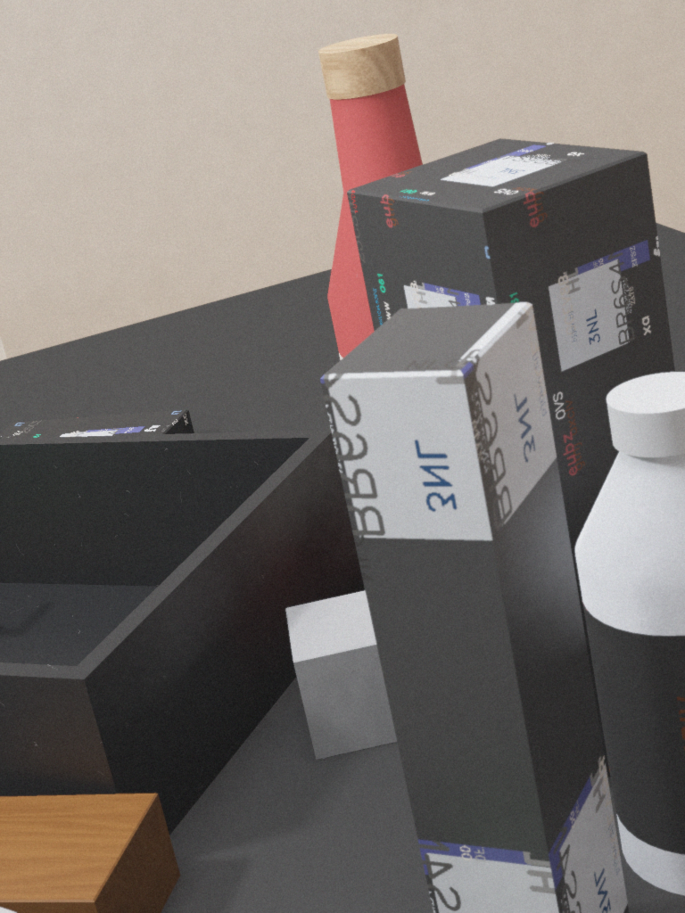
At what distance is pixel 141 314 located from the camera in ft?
12.641

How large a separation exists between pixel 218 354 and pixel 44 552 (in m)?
0.329

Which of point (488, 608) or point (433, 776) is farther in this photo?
point (433, 776)

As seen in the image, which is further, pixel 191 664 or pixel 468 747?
pixel 191 664

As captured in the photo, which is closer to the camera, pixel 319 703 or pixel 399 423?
pixel 399 423

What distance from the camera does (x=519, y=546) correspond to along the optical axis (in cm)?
39.5

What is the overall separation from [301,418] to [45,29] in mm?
2881

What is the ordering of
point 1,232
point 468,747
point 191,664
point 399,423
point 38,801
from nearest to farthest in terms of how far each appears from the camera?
point 399,423
point 468,747
point 38,801
point 191,664
point 1,232

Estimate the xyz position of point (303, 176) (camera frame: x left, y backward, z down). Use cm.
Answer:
(9.1, -389.3, -66.1)

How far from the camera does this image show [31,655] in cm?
71.4

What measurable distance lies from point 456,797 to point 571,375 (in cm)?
14.7

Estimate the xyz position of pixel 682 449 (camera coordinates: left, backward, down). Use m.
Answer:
(-0.092, -0.447, -0.002)

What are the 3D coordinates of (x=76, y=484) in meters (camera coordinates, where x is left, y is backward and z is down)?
(0.121, -0.749, 0.013)

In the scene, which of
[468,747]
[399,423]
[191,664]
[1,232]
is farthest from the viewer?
[1,232]

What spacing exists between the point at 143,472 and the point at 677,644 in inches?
13.14

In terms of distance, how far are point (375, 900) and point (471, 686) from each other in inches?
5.62

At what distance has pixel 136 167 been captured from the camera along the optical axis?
375.0 cm

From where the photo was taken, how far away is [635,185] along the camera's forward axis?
1.644 ft

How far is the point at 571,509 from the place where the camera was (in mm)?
515

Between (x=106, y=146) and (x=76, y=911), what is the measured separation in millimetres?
3360

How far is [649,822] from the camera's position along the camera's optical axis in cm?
48.5

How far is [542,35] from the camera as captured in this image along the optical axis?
13.124 feet

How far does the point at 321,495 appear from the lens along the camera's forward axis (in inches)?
26.75
